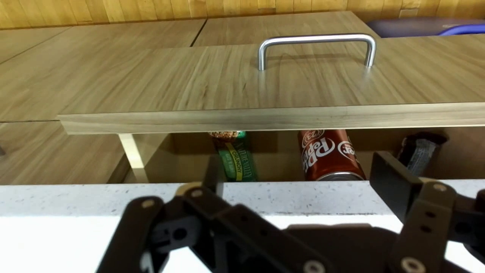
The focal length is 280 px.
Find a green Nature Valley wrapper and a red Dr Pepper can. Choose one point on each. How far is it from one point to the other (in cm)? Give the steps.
Green Nature Valley wrapper: pixel (237, 161), depth ≈ 35.3 cm
Red Dr Pepper can: pixel (329, 156), depth ≈ 27.2 cm
Difference in the image plane ≈ 9.5 cm
Depth difference = 35.3 − 27.2 = 8.1 cm
Distance = √(difference in the image plane² + depth difference²) = √(9.5² + 8.1²) = 12.5 cm
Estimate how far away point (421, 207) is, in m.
0.094
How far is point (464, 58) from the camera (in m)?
0.260
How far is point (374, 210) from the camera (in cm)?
21.4
